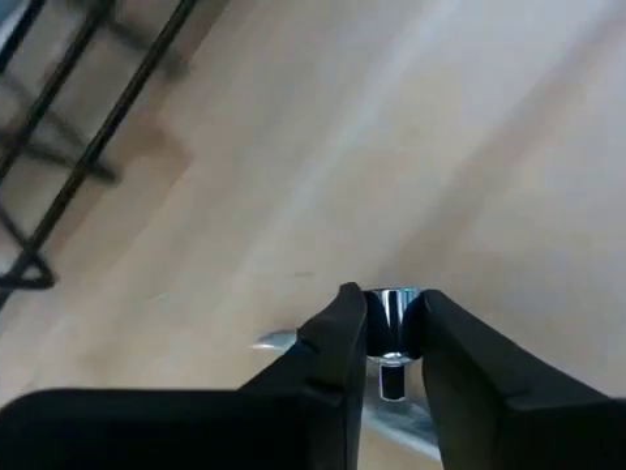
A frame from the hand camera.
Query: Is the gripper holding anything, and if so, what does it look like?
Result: A small shiny silver metal cylinder
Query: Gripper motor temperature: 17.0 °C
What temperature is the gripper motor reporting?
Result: The gripper motor is reporting 17.0 °C.
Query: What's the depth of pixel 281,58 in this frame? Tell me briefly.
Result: Seen from the camera, pixel 281,58 lies at a depth of 14.7 cm.
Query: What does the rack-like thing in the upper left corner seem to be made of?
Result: It seems to be made of black metal wire.
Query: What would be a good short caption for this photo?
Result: Robot gripper with a shiny metal part above a pale surface
